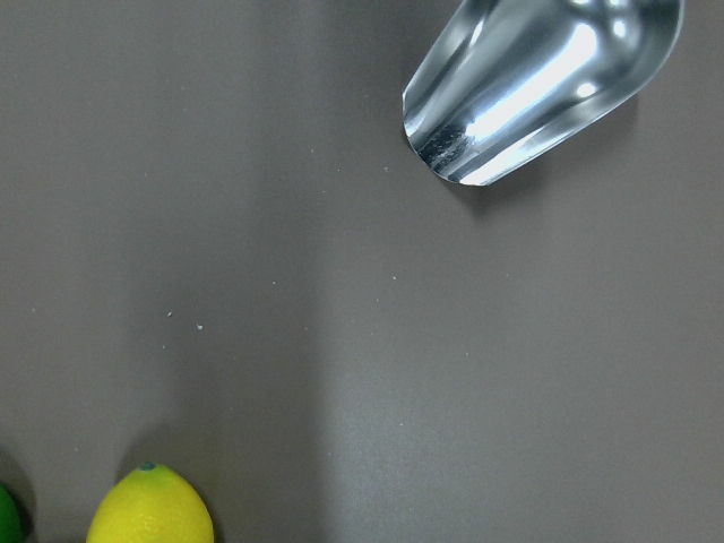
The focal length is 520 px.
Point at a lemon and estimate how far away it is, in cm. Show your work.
Pixel: (152, 506)
Endpoints: (102, 502), (203, 502)
Span in the image = 203 − 102 = 101 px
Actual span ≈ 5.2 cm
Depth = focal length × actual span ÷ span in the image = 520 × 5.2 ÷ 101 = 26.8 cm
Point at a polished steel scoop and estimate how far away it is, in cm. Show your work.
Pixel: (518, 74)
Endpoints: (404, 92), (635, 92)
Span in the image = 635 − 404 = 231 px
Actual span ≈ 11.8 cm
Depth = focal length × actual span ÷ span in the image = 520 × 11.8 ÷ 231 = 26.6 cm
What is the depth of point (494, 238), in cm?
30.6
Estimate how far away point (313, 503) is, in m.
0.320
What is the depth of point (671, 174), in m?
0.299
